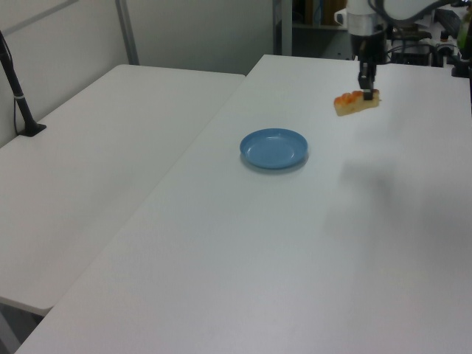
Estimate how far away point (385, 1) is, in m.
0.846
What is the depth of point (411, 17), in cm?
84.9
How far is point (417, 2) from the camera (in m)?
0.825
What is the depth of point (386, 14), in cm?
86.3
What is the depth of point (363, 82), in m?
1.056
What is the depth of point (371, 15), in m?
0.956
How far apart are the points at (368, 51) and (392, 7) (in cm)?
18.0
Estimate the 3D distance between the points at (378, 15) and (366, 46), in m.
0.071
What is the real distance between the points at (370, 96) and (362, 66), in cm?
10.3
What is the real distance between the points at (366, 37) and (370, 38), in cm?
3.5
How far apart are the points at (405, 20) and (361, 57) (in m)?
0.179
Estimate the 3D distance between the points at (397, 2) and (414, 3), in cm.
3.0
